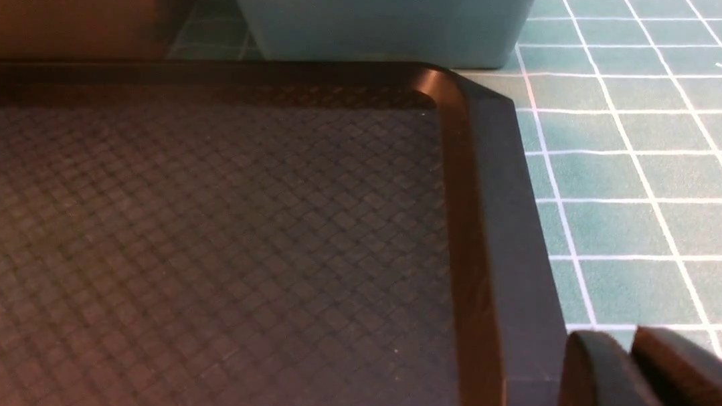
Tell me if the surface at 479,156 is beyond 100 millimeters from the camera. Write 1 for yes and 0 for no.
1
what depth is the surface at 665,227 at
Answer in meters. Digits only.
0.286
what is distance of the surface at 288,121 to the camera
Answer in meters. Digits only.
0.357
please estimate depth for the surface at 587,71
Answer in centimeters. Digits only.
38.9
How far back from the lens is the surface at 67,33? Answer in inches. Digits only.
15.4
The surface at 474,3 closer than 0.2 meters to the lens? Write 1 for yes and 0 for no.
0
